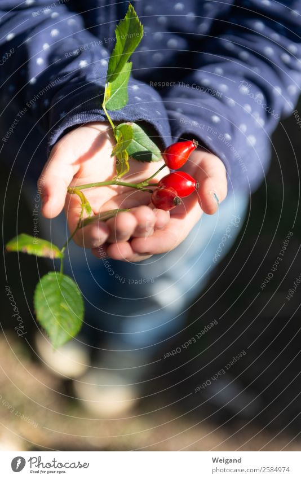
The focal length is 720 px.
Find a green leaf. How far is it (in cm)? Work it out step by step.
Pixel: (124, 43)
Edges: (110, 82), (134, 9)
Size in pixels = √((134 - 110)² + (82 - 9)²) = 77 px
True size ≈ 6.6 cm
Depth = focal length × true size / size in pixels = 720 × 6.6 / 77 = 61.7 cm
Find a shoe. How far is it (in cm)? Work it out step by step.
Pixel: (112, 383)
Edges: (86, 409), (141, 354)
Size in pixels = √((141 - 86)² + (409 - 354)²) = 78 px
True size ≈ 9.0 cm
Depth = focal length × true size / size in pixels = 720 × 9.0 / 78 = 83.1 cm
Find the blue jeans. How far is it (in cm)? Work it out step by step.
Pixel: (148, 281)
Edges: (85, 310), (243, 222)
Size in pixels = √((243 - 85)² + (310 - 222)²) = 181 px
True size ≈ 19.5 cm
Depth = focal length × true size / size in pixels = 720 × 19.5 / 181 = 77.6 cm
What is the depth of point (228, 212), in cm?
76.6
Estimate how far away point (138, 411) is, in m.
0.82
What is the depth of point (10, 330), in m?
0.87
